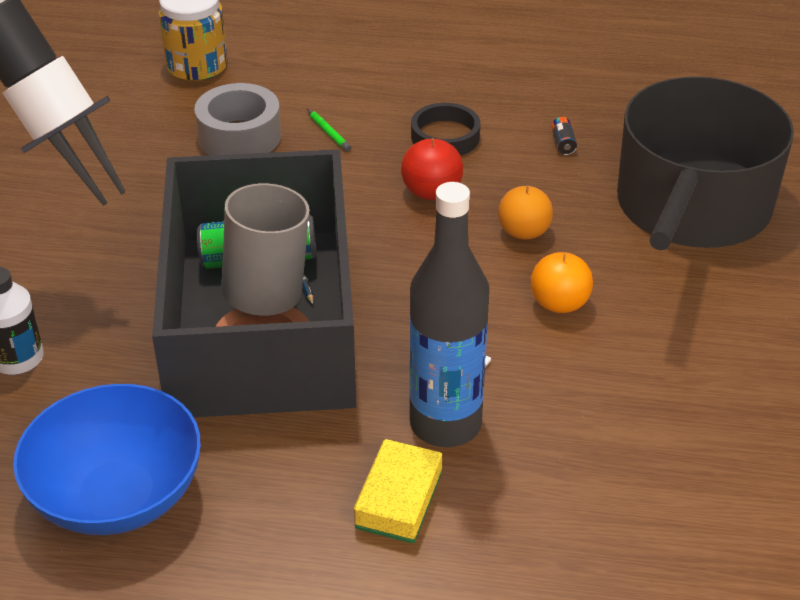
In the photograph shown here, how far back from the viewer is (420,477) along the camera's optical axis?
1317 mm

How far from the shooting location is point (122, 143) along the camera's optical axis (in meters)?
1.785

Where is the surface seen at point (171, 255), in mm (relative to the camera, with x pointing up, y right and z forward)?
(48, -248, 1467)

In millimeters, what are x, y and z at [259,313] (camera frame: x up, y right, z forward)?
(-15, -153, 1467)

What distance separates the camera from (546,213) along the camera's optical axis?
1.603 meters

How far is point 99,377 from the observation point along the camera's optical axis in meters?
1.464

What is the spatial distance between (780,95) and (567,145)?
1.112 ft

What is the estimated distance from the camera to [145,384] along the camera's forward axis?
1.456 m

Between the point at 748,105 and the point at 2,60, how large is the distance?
895 millimetres

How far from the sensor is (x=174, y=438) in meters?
1.363

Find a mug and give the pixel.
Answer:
(264, 256)

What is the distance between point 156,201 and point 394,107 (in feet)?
1.191

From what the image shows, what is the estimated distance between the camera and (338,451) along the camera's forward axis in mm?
1385

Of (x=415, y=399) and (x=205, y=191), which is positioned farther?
(x=205, y=191)

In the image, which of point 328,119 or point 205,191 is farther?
point 328,119

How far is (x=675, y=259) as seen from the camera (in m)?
1.609

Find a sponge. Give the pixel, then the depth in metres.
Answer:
(398, 491), 1.304 metres

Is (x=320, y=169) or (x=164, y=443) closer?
(x=164, y=443)

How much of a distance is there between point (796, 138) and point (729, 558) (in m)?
0.717
